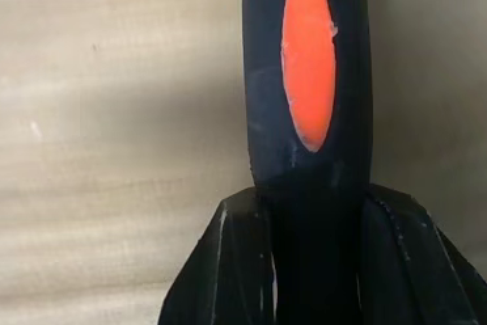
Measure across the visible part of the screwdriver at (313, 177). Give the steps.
Real size ≈ 2.0 cm
Opposite edges: (254, 181), (368, 175)
Size in the image = sqrt((368 - 254)^2 + (181 - 175)^2) = 114 px
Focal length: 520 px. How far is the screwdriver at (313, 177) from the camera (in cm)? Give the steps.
Depth = focal length * real size / size in the image = 520 * 2.0 / 114 = 9.1 cm
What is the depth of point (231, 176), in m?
0.117
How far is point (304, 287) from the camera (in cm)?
8.9
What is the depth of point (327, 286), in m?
0.089
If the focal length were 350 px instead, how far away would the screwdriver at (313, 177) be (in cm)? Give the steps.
Depth = focal length * real size / size in the image = 350 * 2.0 / 114 = 6.1 cm
